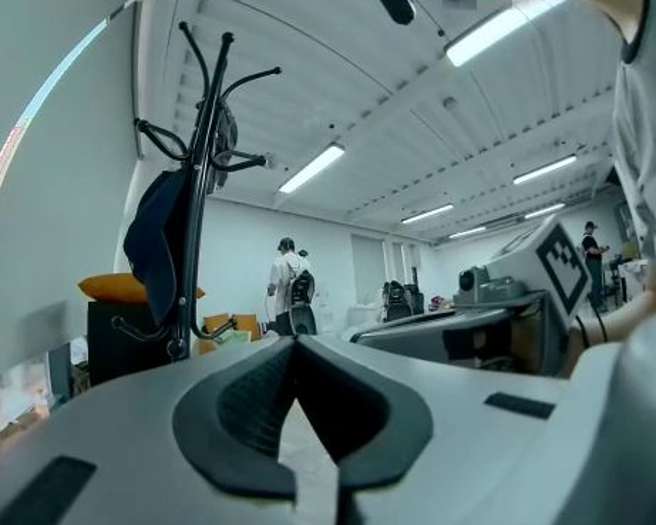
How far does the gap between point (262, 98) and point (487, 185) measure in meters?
4.23

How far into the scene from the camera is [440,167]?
120.89 inches

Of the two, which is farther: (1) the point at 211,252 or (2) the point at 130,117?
(1) the point at 211,252

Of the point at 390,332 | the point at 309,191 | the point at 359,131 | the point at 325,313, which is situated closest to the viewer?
the point at 390,332

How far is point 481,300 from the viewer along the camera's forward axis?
0.15 meters

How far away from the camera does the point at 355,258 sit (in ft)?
16.12

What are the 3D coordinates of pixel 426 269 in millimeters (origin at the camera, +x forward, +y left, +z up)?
(5585, -2596, -220)

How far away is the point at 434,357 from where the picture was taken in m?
0.12

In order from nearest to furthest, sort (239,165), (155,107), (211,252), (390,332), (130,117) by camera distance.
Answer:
(390,332) < (239,165) < (130,117) < (155,107) < (211,252)

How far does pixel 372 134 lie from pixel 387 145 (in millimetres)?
517

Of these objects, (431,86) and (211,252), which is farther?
(211,252)

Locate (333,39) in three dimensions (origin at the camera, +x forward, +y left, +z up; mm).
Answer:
(1134, -116, 1673)

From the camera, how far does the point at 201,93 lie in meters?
1.40

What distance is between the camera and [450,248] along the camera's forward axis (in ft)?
18.79

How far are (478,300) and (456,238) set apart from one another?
21.434 feet

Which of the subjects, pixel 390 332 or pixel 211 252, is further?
pixel 211 252

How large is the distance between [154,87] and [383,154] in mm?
2727

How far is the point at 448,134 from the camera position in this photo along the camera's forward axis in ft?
7.64

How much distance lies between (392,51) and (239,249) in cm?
321.3

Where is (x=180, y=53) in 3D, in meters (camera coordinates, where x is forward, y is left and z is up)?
(0.916, 1.061, 1.570)

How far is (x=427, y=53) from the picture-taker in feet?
4.15

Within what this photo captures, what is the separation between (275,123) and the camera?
6.471 ft

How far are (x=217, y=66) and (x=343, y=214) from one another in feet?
14.81
